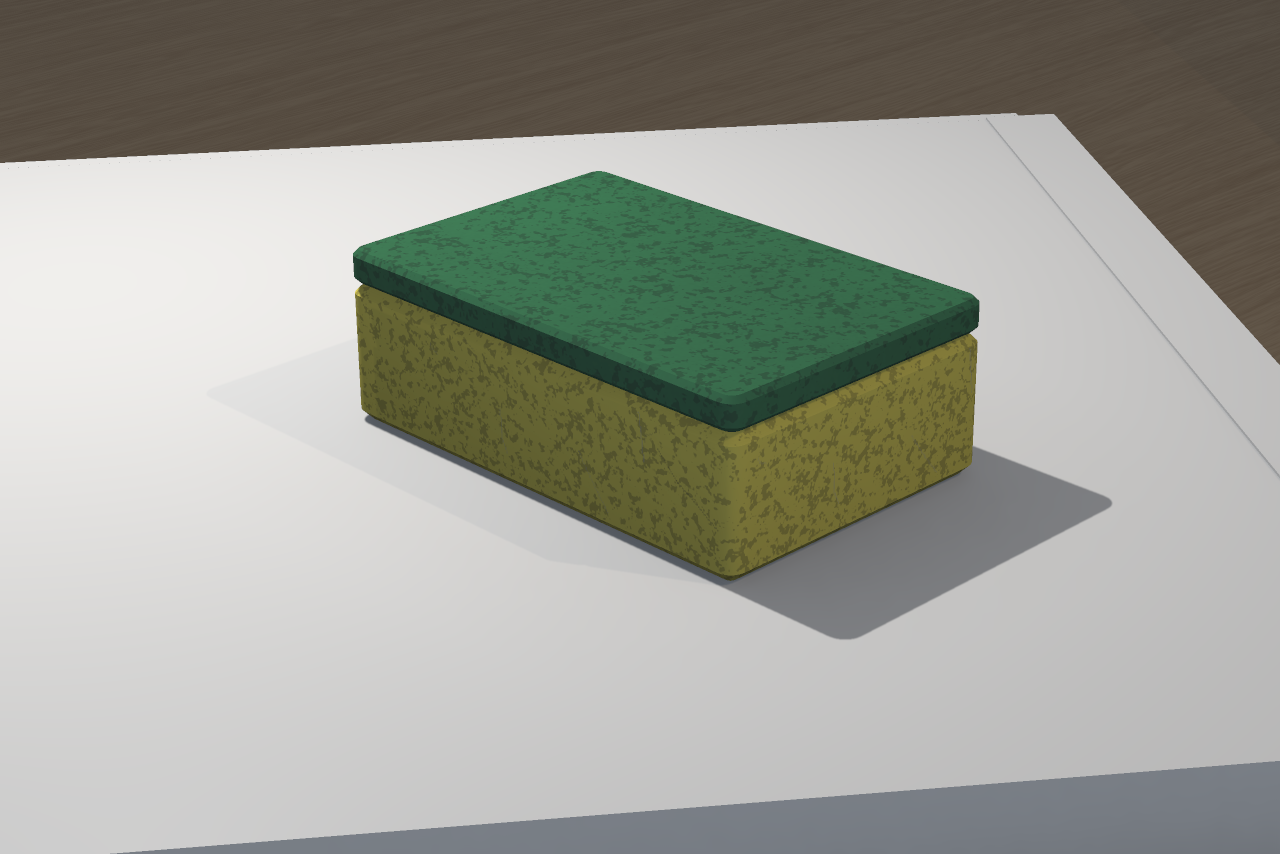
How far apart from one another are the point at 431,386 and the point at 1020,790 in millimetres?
137

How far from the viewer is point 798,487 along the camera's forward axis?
16.23 inches

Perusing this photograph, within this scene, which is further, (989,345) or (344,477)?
(989,345)

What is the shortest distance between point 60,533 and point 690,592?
0.103 m

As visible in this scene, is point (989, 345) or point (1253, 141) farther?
point (1253, 141)

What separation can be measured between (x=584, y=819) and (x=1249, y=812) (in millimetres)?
92

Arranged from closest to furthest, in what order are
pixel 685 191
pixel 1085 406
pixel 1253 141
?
pixel 1085 406
pixel 685 191
pixel 1253 141

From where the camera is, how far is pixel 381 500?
43.8 cm

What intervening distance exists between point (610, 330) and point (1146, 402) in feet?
0.354

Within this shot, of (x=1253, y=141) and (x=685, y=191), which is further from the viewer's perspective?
(x=1253, y=141)

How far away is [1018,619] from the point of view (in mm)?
399

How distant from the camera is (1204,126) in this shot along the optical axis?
6.565 ft

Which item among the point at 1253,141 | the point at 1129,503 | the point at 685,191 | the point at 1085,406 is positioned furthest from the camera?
the point at 1253,141

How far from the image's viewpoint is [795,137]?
60.9 cm

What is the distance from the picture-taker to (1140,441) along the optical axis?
0.456 m

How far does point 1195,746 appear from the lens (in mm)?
365

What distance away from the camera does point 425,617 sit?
40.1cm

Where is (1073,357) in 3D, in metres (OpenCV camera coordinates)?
(0.080, -0.013, 0.490)

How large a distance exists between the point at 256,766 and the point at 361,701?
0.070 ft

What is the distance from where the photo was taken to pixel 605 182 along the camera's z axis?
485 mm

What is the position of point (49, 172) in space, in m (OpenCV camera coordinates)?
(-0.131, -0.057, 0.590)

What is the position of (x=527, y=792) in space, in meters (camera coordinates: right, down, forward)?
(-0.015, 0.049, 0.356)

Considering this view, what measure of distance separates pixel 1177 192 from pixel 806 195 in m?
1.344
